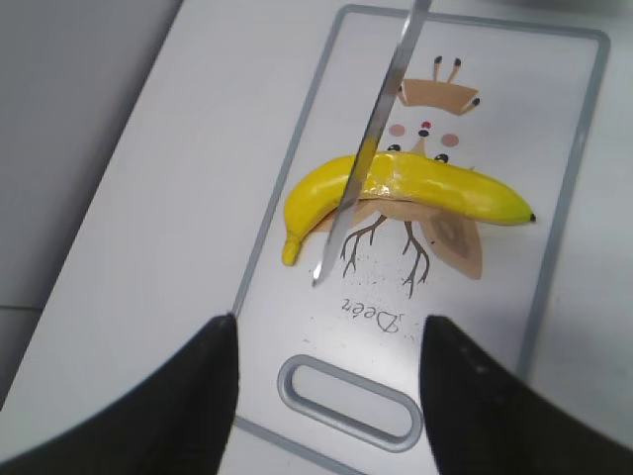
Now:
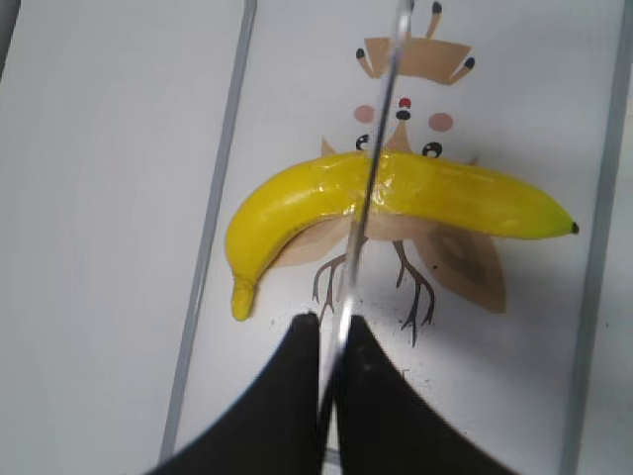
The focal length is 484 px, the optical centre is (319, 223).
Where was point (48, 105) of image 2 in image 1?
[174, 107]
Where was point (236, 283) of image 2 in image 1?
[288, 237]
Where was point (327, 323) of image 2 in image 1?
[349, 276]
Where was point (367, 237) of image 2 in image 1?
[386, 217]
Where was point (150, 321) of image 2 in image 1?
[223, 263]
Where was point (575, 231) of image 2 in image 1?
[533, 220]
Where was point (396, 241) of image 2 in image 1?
[406, 221]
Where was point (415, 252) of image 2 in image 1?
[420, 230]
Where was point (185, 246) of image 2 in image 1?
[255, 213]
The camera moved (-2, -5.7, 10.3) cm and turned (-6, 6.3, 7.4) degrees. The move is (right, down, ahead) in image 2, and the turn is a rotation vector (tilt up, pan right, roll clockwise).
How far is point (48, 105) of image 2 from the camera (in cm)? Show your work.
In image 1: (174, 107)
Lens distortion: small
Without the rotation = (174, 107) rotated by (6, -6.3, -7.4) degrees = (90, 71)
Shift in x = 90 - 48 = 42 px
Pixels from centre = 90 - 319 = -229 px
Depth = (focal length × move right - pixels from centre × move ahead) / shift = (484 × (-2) - (-229) × 10.3) / 42 = (-968 - (-2358.7)) / 42 = 1390.7 / 42 = 33.1 cm
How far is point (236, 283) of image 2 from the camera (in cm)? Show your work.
In image 1: (288, 237)
Lens distortion: small
Without the rotation = (288, 237) rotated by (6, -6.3, -7.4) degrees = (233, 194)
Shift in y = 194 - 283 = -89 px
Pixels from centre = 194 - 223 = -29 px
Depth = (focal length × move down - pixels from centre × move ahead) / shift = (484 × (-5.7) - (-29) × 10.3) / (-89) = (-2758.8 - (-298.7)) / (-89) = -2460.1 / (-89) = 27.6 cm
